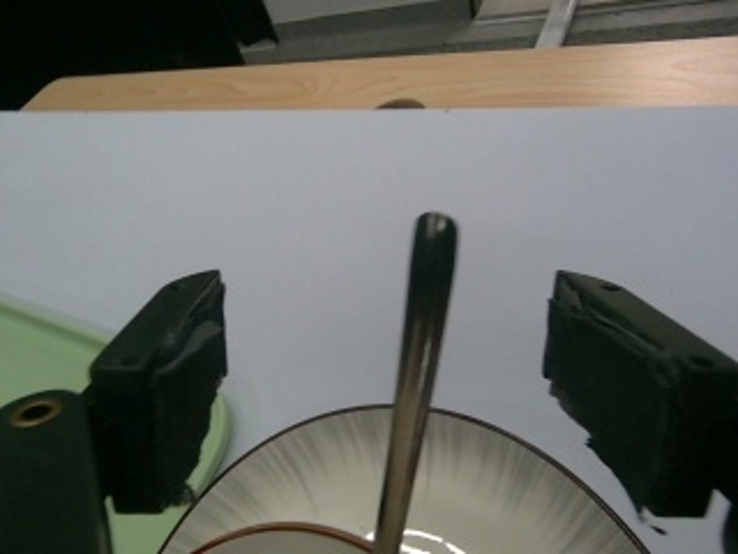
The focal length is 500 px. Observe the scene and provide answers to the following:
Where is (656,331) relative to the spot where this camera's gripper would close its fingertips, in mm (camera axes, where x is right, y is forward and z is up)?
(39, -37, -2)

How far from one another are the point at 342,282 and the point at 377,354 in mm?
51

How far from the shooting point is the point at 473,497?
183mm

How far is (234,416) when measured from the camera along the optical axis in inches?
9.78

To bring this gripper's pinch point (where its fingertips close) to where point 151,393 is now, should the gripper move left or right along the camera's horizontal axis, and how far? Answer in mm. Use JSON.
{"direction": "left", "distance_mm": 32}

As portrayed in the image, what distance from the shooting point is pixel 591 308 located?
8.6cm

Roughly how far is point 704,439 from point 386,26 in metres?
1.920

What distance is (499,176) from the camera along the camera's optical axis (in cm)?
29.7

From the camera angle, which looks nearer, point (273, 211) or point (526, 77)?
point (273, 211)

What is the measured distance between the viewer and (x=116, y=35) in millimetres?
1210

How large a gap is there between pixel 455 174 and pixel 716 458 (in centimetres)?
25.3

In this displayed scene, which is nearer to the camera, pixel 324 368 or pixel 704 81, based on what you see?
pixel 324 368

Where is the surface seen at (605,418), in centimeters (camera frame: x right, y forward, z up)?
(3.8, 8.3, -2.3)

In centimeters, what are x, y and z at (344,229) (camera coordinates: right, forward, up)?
(-1.5, 30.5, 2.9)

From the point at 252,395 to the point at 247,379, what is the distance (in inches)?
0.41

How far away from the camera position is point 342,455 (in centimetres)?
19.7

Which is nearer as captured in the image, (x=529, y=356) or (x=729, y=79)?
(x=529, y=356)

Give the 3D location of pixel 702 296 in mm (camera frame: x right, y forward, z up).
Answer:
(145, 225, -9)

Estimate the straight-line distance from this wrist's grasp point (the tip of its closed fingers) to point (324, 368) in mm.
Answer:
147

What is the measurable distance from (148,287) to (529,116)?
0.268 metres

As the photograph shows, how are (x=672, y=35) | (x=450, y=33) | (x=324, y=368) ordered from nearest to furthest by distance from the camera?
(x=324, y=368) < (x=672, y=35) < (x=450, y=33)

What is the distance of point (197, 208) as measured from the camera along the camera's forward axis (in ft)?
1.176

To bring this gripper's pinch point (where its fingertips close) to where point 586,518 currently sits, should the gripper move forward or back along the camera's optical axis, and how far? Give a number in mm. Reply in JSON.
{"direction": "forward", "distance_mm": 55}

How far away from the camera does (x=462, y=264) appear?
267 mm

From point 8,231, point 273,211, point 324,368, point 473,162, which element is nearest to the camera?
point 324,368

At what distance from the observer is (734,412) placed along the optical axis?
0.068 metres

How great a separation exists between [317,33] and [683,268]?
1.906 m
